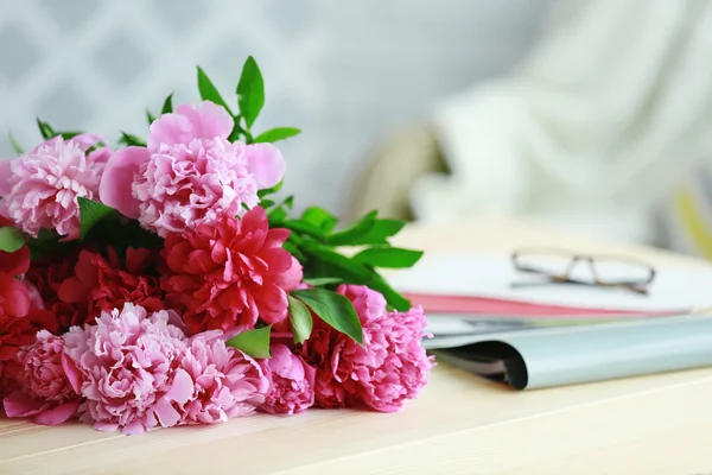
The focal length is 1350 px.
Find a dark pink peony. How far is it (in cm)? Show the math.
Position in the image: (230, 273)
Edges: (161, 284), (298, 263)
Size in the image = sqrt((298 - 161)**2 + (284 - 263)**2) = 139 px
True size ~ 8.7 cm
Distance = focal length * true size / size in the image = 1350 * 8.7 / 139 = 84.5 cm
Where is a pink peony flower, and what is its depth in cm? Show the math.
Position in the image: (190, 172)
Edges: (100, 191), (280, 153)
Size in the image = sqrt((280 - 100)**2 + (191 - 153)**2) = 184 px
True size ~ 11.7 cm
Distance = focal length * true size / size in the image = 1350 * 11.7 / 184 = 85.8 cm
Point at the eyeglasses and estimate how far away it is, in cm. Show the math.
Position in the image: (586, 271)
Edges: (512, 258), (654, 278)
Size in the image = sqrt((654 - 512)**2 + (278 - 258)**2) = 143 px
True size ~ 14.3 cm
Distance = focal length * true size / size in the image = 1350 * 14.3 / 143 = 135.0 cm
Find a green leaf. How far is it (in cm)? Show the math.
Position in the image: (332, 310)
Edges: (296, 290), (362, 333)
Size in the image = sqrt((362 - 296)**2 + (333 - 290)**2) = 79 px
True size ~ 5.2 cm
Distance = focal length * true size / size in the image = 1350 * 5.2 / 79 = 88.9 cm
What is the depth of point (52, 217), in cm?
86.5
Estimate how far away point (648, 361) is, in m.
0.996
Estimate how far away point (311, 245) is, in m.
0.975
